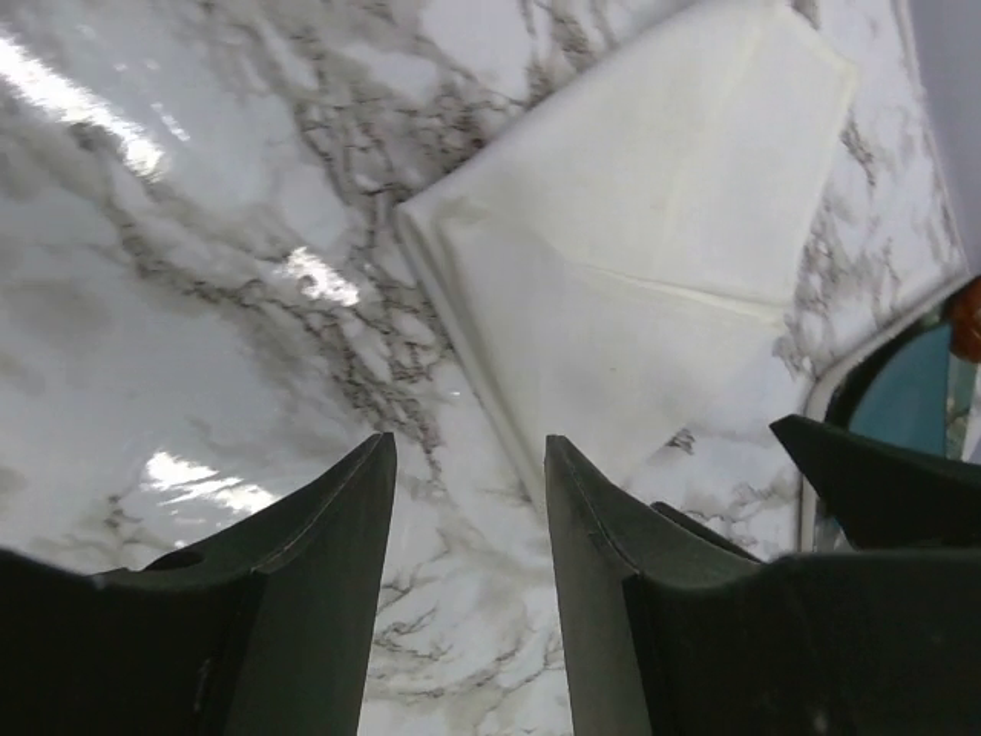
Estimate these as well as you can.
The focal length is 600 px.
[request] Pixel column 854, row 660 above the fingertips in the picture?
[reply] no
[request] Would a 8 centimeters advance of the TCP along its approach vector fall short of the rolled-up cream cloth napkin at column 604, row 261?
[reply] yes
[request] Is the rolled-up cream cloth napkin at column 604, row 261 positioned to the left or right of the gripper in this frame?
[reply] right
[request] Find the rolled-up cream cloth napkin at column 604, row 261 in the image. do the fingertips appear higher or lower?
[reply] lower
